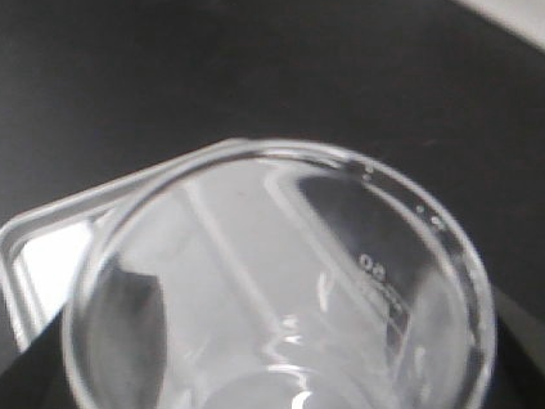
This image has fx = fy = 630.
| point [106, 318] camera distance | 3.8 in. |
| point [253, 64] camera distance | 18.7 in. |
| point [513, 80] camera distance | 17.9 in. |
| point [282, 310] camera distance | 4.9 in. |
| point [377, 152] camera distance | 15.8 in. |
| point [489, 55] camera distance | 18.8 in. |
